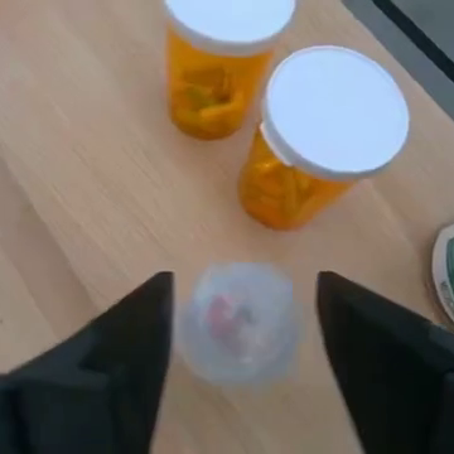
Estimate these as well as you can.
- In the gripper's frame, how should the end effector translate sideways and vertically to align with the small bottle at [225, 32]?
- left 0.2 in / up 2.7 in
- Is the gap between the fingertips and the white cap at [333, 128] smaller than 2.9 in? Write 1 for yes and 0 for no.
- 1
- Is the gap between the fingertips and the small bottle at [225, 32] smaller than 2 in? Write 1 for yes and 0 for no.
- 0
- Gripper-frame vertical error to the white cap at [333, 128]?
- up 1.6 in
